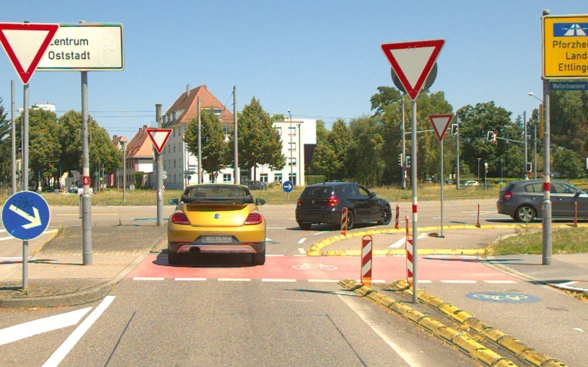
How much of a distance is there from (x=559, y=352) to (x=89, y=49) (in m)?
9.60

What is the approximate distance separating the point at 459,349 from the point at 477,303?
9.50 ft

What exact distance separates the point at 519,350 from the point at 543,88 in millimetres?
8287

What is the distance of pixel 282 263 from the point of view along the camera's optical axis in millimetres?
14485

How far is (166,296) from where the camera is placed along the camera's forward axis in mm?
10228

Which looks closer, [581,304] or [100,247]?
[581,304]

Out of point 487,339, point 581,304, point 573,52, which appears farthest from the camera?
point 573,52

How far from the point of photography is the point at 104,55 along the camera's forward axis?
1377 centimetres

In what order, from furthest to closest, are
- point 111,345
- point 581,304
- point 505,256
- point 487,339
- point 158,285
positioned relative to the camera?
point 505,256, point 158,285, point 581,304, point 487,339, point 111,345

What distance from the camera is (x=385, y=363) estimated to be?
21.8 ft

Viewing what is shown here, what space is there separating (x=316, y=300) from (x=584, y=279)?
4736mm

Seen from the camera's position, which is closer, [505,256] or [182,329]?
[182,329]

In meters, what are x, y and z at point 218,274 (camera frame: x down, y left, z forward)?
(1.43, 1.24, 12.74)

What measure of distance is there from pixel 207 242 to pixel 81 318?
4990 millimetres

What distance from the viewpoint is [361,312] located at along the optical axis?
9310 millimetres

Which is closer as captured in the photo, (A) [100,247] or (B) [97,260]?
(B) [97,260]

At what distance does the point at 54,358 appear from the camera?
6443 mm

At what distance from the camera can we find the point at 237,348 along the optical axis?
7168 mm

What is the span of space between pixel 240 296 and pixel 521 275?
5.37m

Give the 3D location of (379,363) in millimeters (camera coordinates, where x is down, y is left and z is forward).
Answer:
(1453, -721, 6614)

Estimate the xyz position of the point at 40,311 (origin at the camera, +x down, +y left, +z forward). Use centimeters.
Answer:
(145, 300, 903)

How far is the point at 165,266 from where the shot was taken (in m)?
13.6

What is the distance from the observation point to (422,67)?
10.1m
